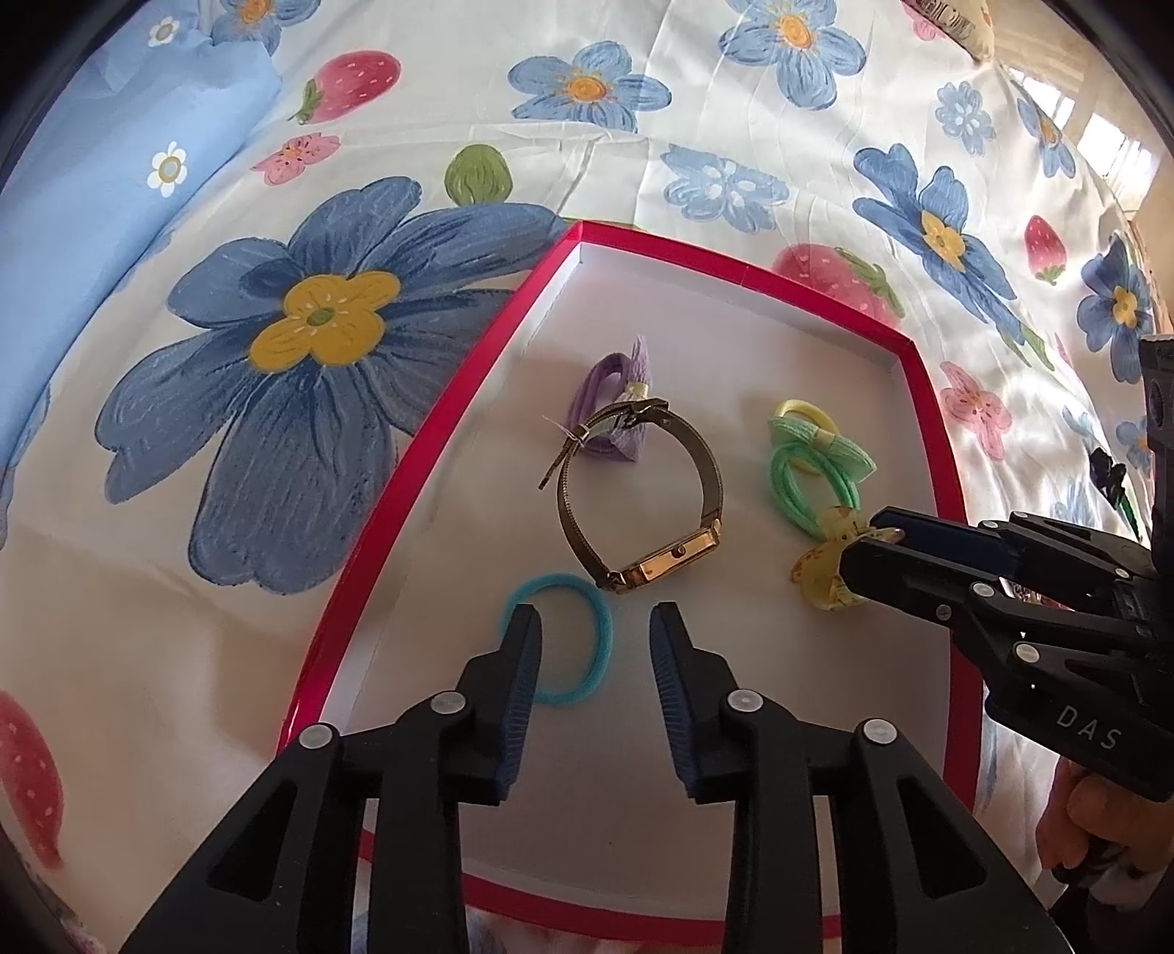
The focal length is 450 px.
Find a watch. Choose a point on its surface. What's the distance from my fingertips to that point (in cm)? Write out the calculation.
Where the fingertips would meet: pixel (593, 620), depth ≈ 13.1 cm
Watch: pixel (625, 415), depth ≈ 15.5 cm
Ahead = object depth - fingertip depth = 15.5 - 13.1 = 2.4 cm
Right of the fingertips ≈ 1.1 cm
Down from the fingertips ≈ -6.5 cm
Straight-line distance = √(ahead² + right² + down²) = √(2.4² + 1.1² + (-6.5)²) = 7.0 cm
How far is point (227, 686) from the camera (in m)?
0.099
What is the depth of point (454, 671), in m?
0.127
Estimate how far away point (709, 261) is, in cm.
22.2
